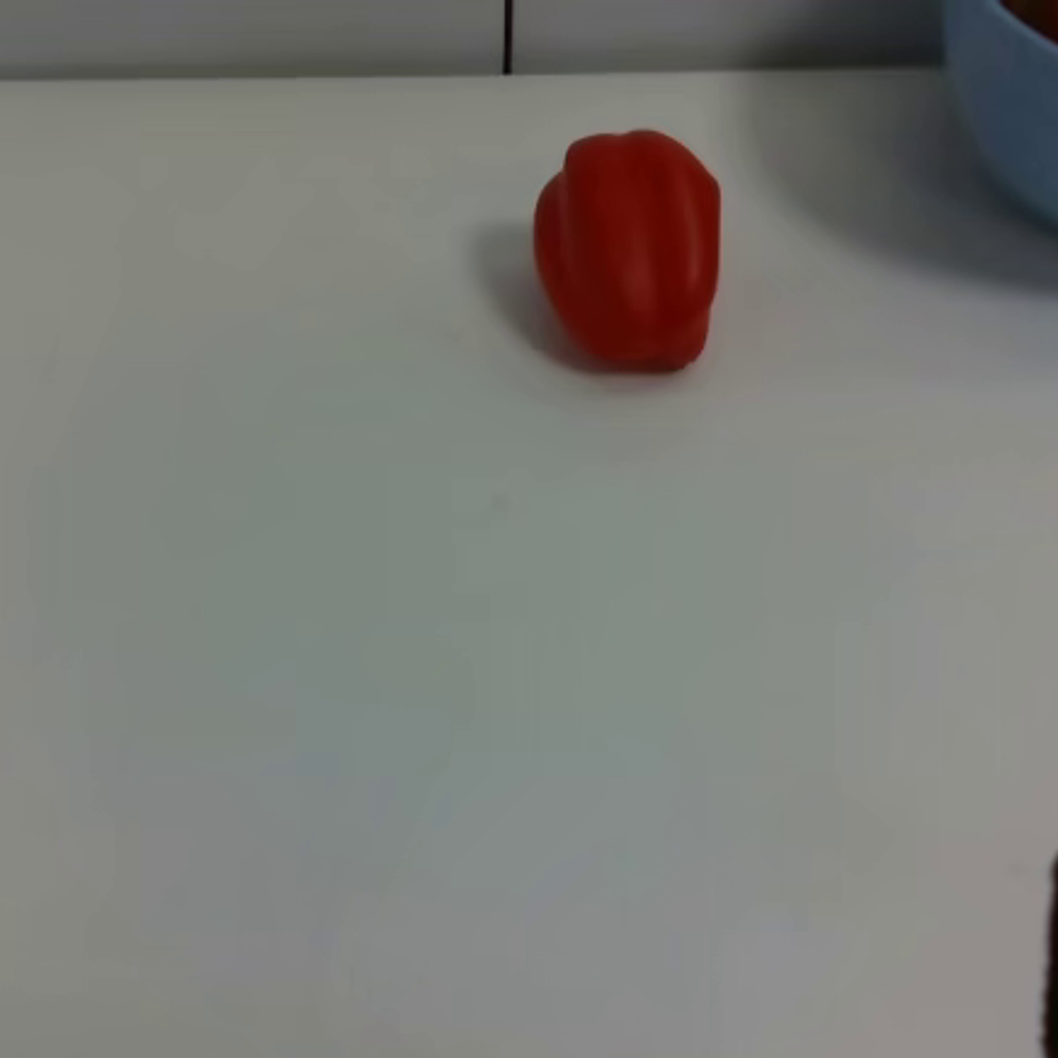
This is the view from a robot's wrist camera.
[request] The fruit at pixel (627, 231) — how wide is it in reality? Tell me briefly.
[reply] The fruit at pixel (627, 231) is roughly 67 mm across.
